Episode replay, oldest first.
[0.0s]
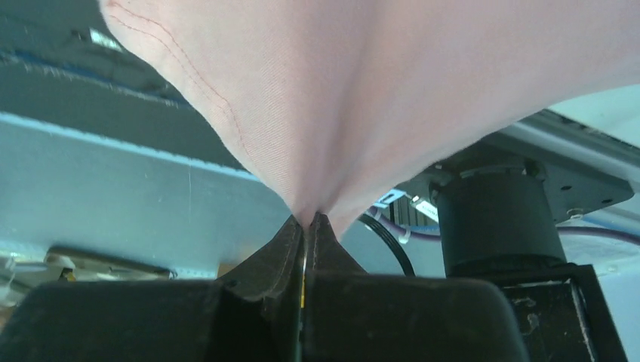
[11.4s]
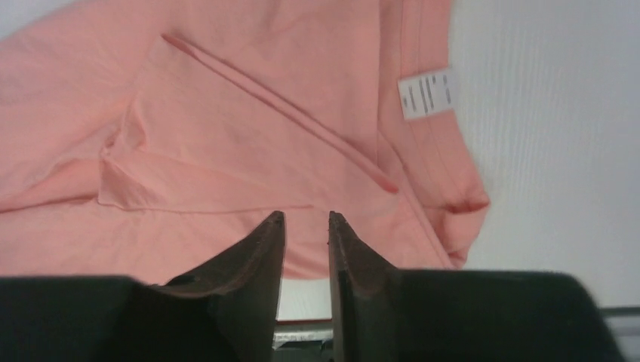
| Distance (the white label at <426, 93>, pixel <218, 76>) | 5.4 in |
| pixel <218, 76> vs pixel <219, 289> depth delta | 6.2 in |
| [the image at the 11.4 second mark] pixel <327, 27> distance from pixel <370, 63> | 1.4 in |
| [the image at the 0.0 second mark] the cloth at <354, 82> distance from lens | 5.4 in |
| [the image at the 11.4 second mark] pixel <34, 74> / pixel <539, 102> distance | 13.6 in |
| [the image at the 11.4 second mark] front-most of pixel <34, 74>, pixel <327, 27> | Pixel <327, 27> |
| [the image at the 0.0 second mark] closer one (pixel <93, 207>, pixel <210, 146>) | Pixel <210, 146> |
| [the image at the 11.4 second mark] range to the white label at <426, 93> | 8.2 in |
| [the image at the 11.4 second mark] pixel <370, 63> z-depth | 8.0 in |
